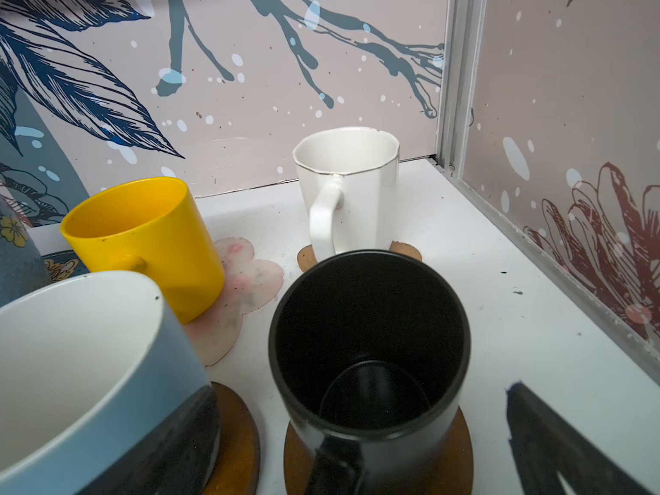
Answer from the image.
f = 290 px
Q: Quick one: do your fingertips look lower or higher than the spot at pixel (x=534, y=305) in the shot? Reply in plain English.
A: In the shot, the fingertips appear lower than the spot at pixel (x=534, y=305).
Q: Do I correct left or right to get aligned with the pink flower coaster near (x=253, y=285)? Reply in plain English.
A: Left, I think.
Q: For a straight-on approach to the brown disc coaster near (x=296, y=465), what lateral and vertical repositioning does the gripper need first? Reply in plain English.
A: 1.5 in left and 3.7 in down should do it.
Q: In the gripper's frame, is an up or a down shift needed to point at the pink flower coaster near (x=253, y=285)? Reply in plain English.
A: For pointing at the pink flower coaster near (x=253, y=285), the required vertical shift in gripper coordinates is down.
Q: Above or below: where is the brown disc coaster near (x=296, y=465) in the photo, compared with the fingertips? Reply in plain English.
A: In the photo, the brown disc coaster near (x=296, y=465) is below the fingertips.
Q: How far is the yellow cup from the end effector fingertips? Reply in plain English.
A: Distance is 7.1 in.
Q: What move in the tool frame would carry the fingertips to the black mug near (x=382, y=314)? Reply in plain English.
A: The fingertips will meet the black mug near (x=382, y=314) after a gripper-frame move of 0.4 in right, 1.1 in down and 2.8 in forward.
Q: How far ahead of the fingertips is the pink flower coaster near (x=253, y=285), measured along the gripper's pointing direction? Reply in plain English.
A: Close to 6.6 in.
